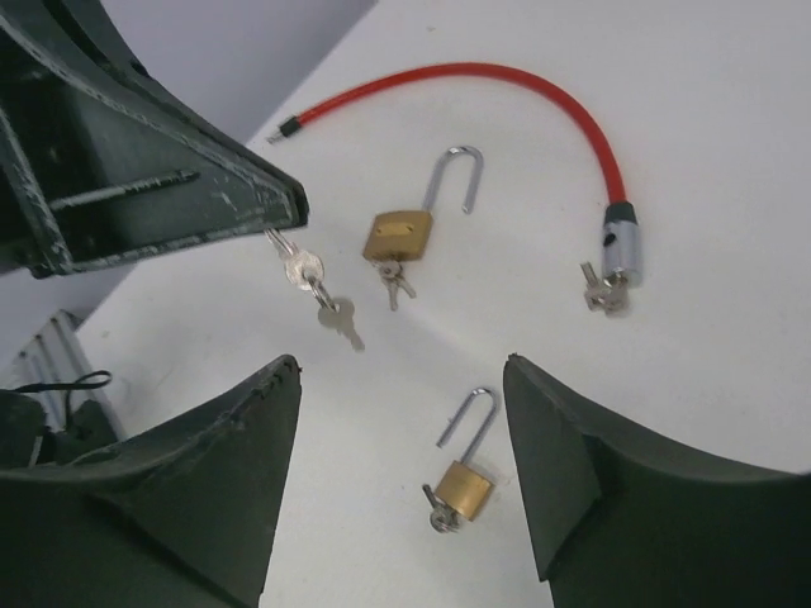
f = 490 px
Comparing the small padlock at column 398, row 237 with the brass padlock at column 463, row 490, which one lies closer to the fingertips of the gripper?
brass padlock
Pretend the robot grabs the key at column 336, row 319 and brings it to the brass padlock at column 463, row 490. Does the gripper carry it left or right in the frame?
right
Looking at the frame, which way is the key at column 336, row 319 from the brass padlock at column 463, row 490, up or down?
up
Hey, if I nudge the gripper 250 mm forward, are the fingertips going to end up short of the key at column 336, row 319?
no
